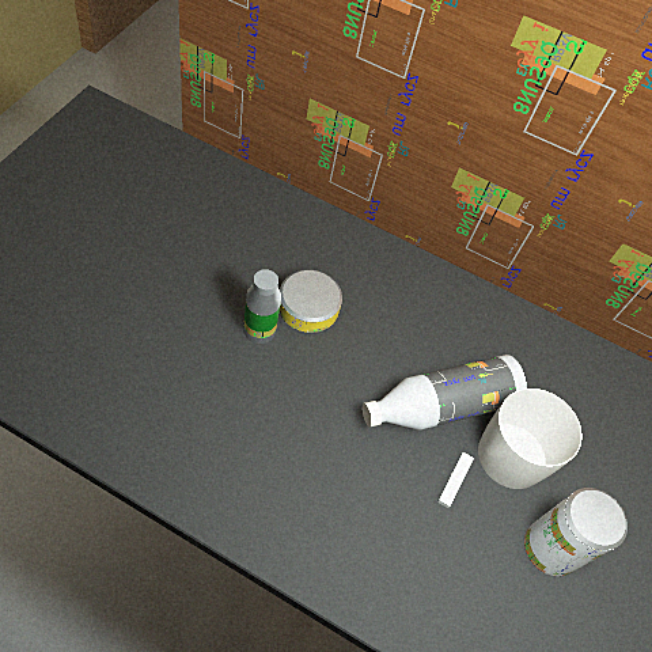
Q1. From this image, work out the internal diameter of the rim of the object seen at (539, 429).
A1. Approximately 0.095 m

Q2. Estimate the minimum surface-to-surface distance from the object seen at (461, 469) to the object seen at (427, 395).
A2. Approximately 0.039 m

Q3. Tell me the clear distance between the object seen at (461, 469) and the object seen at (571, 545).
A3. Approximately 0.091 m

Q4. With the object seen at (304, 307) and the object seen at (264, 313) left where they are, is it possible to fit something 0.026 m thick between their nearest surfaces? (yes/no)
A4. No

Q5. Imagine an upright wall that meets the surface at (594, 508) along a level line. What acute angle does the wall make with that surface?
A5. Approximately 90°

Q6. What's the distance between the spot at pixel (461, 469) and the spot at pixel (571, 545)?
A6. Approximately 0.164 m

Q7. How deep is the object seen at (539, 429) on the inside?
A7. Approximately 0.089 m

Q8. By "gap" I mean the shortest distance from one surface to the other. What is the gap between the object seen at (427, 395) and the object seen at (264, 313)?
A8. Approximately 0.153 m

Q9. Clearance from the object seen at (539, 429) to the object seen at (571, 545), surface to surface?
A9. Approximately 0.036 m

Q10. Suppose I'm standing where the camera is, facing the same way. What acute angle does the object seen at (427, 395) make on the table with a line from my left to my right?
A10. Approximately 18°

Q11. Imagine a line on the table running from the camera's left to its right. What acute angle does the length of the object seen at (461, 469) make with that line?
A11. Approximately 60°

